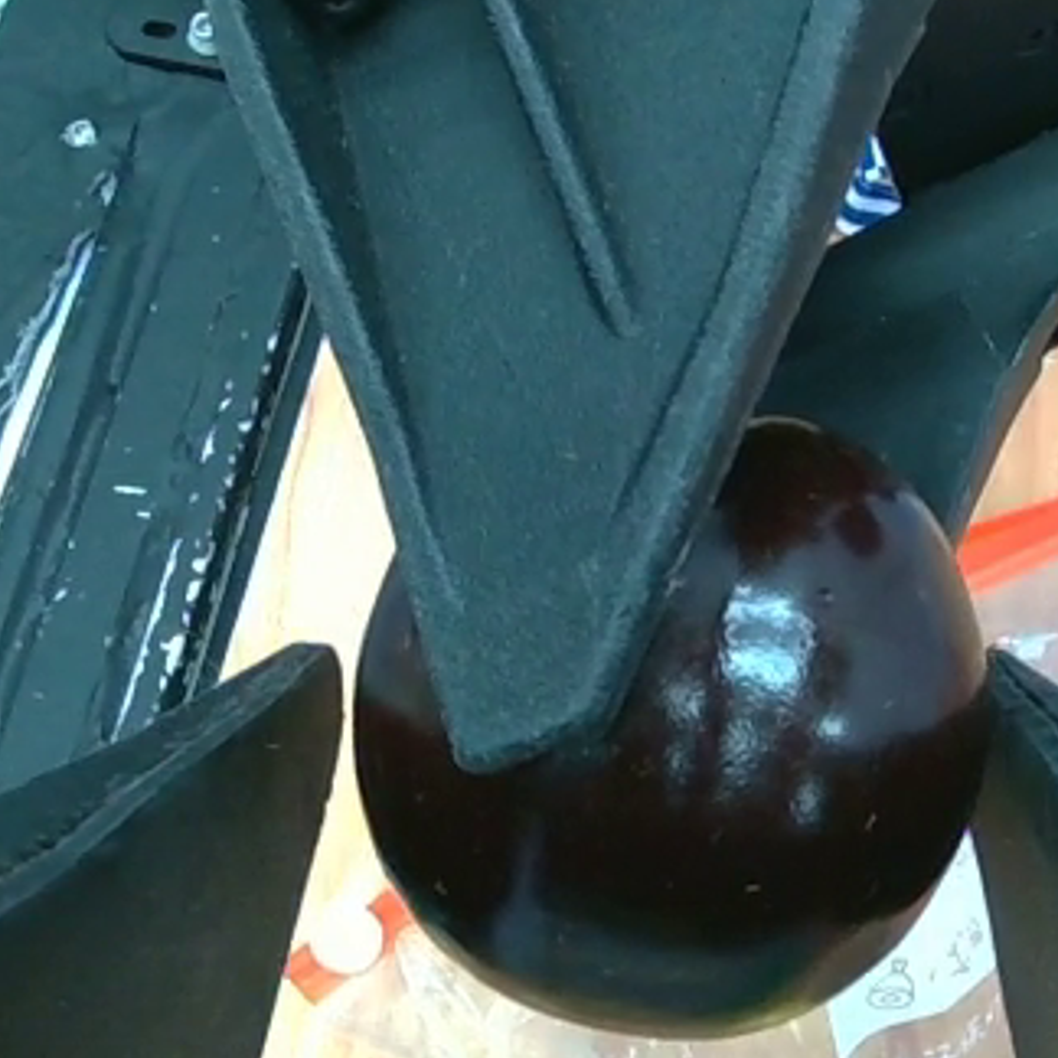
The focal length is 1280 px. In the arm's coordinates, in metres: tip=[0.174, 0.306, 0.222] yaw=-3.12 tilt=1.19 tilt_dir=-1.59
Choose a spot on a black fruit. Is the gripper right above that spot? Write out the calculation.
Black fruit: at (703, 866)
Where the gripper would land: (644, 681)
Offset right in the image ≈ 0.004 m
Offset up in the image ≈ -0.022 m
Image right, in the arm's axes = (cos(yaw), sin(yaw)) = (cos(-3.12), sin(-3.12)) = (-1.000, -0.022)
Image up, in the arm's axes = (-sin(yaw), cos(yaw)) = (0.022, -1.000)
Move = offset right × image right + offset up × image up = 0.004 × (-1.000, -0.022) + (-0.022) × (0.022, -1.000) = (-0.004, 0.022) m
New position = tip + move = (0.174, 0.306) + (-0.004, 0.022) = (0.170, 0.328) m
Length of the move = √((-0.004)² + 0.022²) = 0.022 m
Lined up (within 0.02 m)? 0.022 ≥ 0.02, so no
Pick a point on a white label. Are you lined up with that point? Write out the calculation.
White label: at (945, 961)
Where the gripper would land: (644, 681)
Offset right in the image ≈ 0.071 m
Offset up in the image ≈ -0.034 m
Image right, in the arm's axes = (cos(yaw), sin(yaw)) = (cos(-3.12), sin(-3.12)) = (-1.000, -0.022)
Image up, in the arm's axes = (-sin(yaw), cos(yaw)) = (0.022, -1.000)
Move = offset right × image right + offset up × image up = 0.071 × (-1.000, -0.022) + (-0.034) × (0.022, -1.000) = (-0.072, 0.032) m
New position = tip + move = (0.174, 0.306) + (-0.072, 0.032) = (0.102, 0.338) m
Length of the move = √((-0.072)² + 0.032²) = 0.079 m
Lined up (within 0.02 m)? 0.079 ≥ 0.02, so no
